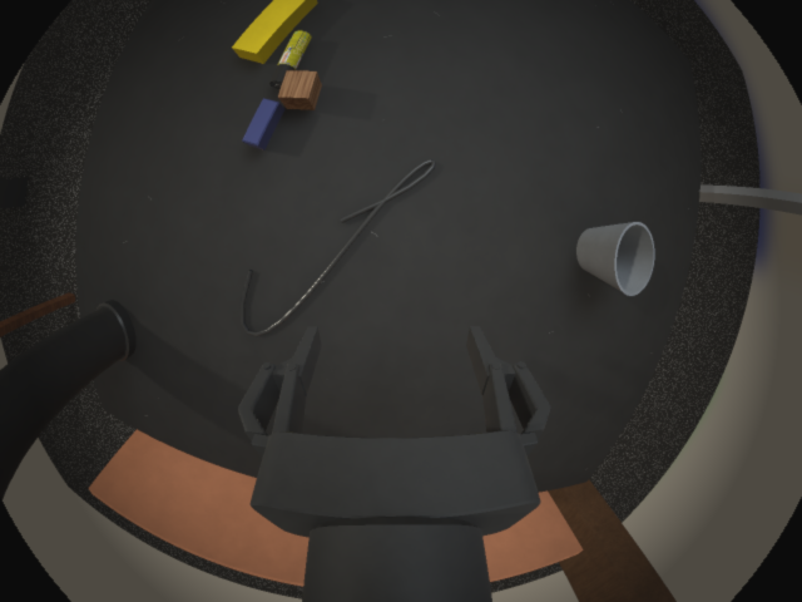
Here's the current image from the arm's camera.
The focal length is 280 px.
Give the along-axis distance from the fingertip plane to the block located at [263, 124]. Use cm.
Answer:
12.5 centimetres.
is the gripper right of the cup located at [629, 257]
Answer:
Nope.
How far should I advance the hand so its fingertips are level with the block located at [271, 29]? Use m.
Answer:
0.156 metres.
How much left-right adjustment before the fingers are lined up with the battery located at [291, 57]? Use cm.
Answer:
Left 10.2 centimetres.
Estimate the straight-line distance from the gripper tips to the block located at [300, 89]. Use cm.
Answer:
23.5 centimetres.
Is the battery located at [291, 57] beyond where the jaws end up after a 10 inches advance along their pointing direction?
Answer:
Nope.
